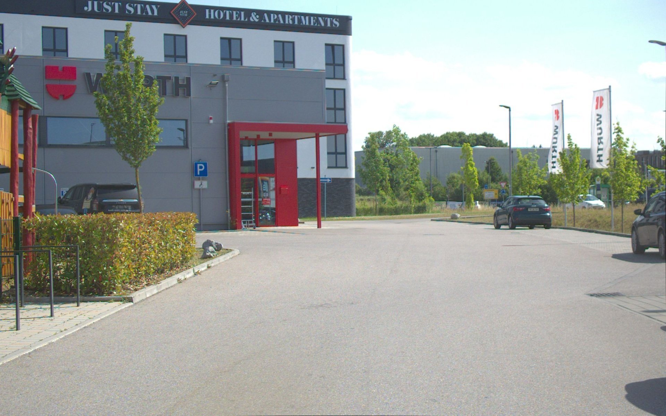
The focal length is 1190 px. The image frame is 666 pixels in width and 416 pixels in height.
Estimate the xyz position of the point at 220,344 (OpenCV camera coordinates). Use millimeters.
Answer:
(-1077, 1369, 11615)

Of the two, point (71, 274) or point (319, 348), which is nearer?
point (319, 348)

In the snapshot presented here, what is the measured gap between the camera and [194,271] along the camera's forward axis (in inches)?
846

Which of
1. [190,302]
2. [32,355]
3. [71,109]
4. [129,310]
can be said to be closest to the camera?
[32,355]

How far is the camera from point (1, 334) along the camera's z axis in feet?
40.7

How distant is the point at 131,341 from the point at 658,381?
17.3ft

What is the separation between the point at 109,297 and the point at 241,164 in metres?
32.6

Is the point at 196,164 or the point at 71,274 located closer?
the point at 71,274

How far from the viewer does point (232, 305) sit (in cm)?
1586

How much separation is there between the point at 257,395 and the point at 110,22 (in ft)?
232

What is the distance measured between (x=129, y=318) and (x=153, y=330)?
1.27m

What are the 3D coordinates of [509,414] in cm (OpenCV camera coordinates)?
(121, 142, 806)

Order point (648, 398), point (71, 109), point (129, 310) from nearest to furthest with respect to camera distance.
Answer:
point (648, 398)
point (129, 310)
point (71, 109)

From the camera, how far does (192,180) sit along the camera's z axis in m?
47.8

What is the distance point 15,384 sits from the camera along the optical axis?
29.8ft

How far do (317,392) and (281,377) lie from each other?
75 cm

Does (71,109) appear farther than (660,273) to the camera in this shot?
Yes

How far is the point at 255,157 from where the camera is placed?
189ft

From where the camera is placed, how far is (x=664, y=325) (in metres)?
13.4

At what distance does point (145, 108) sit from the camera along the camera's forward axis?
101 ft

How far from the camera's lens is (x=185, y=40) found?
261 feet

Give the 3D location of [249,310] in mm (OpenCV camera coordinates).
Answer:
(-1037, 1353, 15232)

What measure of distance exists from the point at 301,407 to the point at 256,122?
40.6m
